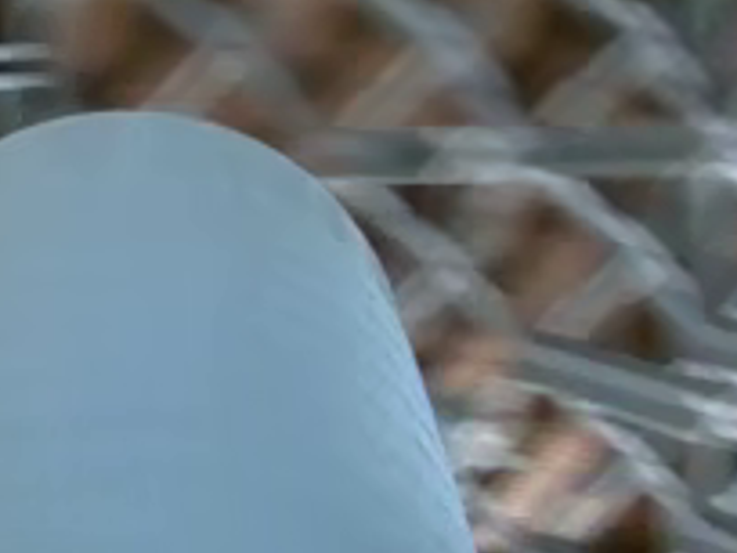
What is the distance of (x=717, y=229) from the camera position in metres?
0.337

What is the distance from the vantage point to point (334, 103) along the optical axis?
30.0 centimetres

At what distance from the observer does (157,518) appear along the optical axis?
0.073 m

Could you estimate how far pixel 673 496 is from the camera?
344 mm

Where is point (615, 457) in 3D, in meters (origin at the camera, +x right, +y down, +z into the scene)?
(0.064, 0.049, 0.337)

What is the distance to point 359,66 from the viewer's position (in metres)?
0.301

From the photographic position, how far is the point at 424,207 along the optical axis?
310mm

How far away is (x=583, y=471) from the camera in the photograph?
33.5cm

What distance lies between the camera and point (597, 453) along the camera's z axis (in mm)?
336

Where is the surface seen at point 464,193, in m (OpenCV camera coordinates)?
(0.023, -0.021, 0.313)

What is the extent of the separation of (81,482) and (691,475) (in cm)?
29.2

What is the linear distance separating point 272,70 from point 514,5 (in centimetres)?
6.4

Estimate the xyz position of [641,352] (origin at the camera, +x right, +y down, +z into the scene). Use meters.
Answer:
(0.071, 0.021, 0.337)

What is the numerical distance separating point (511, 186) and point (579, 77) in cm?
3.2

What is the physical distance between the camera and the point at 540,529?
1.092ft
